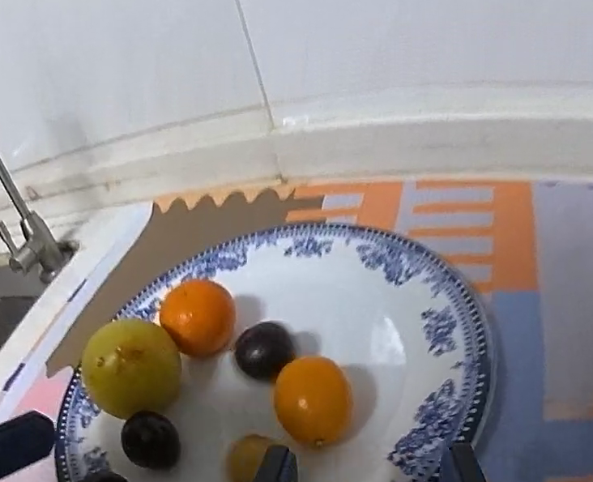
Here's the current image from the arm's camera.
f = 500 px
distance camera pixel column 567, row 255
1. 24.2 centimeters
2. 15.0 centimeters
1.
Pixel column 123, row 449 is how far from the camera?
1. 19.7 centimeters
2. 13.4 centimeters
1.
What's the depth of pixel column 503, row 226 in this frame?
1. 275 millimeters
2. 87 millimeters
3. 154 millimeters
1.
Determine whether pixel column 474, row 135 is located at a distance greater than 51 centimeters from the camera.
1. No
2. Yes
1.
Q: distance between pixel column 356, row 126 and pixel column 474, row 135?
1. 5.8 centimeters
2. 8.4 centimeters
2.
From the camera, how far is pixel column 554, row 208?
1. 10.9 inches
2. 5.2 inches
1.
